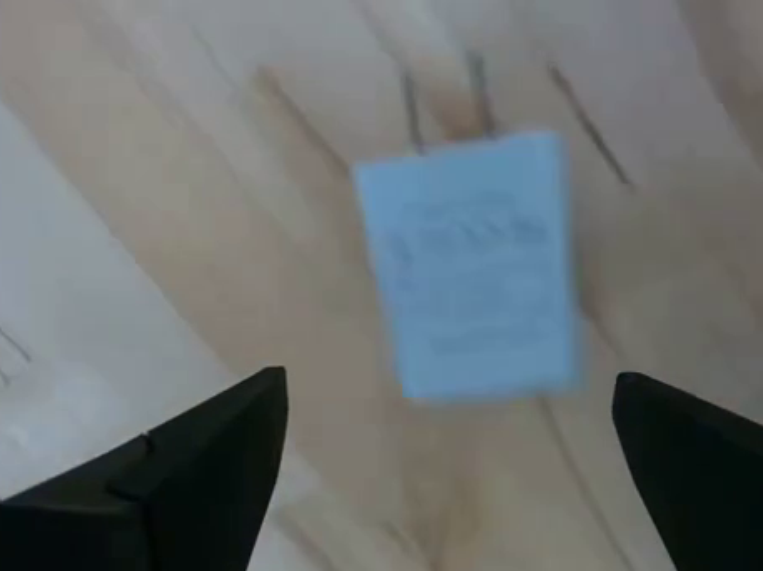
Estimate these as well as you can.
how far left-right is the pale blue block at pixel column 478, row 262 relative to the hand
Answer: 0.3 centimeters to the right
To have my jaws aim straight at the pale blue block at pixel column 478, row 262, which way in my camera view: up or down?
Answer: up
